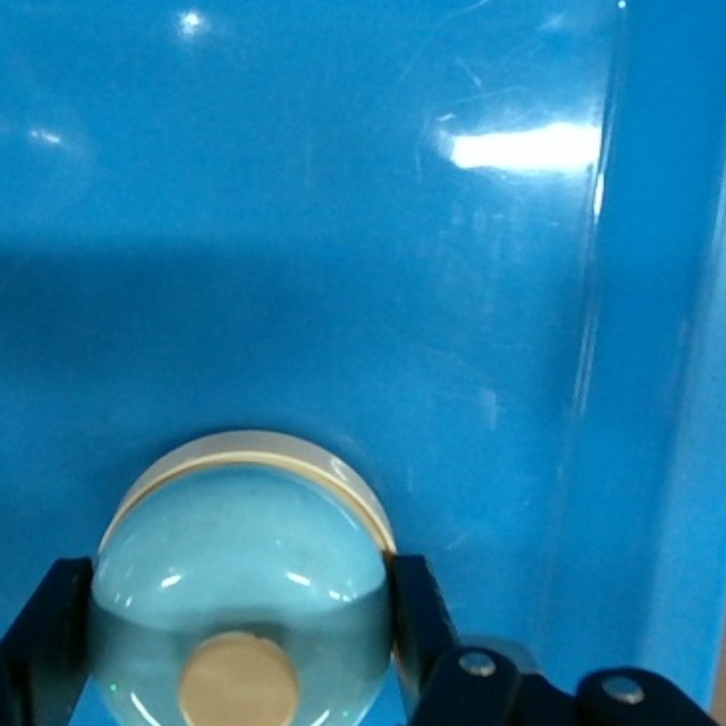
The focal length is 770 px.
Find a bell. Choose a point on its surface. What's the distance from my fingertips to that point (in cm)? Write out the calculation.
Where the fingertips would meet: pixel (240, 588), depth ≈ 16.4 cm
Bell: pixel (245, 604), depth ≈ 12.4 cm
Ahead = object depth − fingertip depth = 12.4 − 16.4 = -4.0 cm
Right of the fingertips ≈ 0.3 cm
Down from the fingertips ≈ -1.2 cm
Total distance = √(ahead² + right² + down²) = √((-4.0)² + 0.3² + (-1.2)²) = 4.2 cm
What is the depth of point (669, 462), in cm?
13.3
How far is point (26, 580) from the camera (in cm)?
17.8
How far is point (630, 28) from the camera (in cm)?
15.0
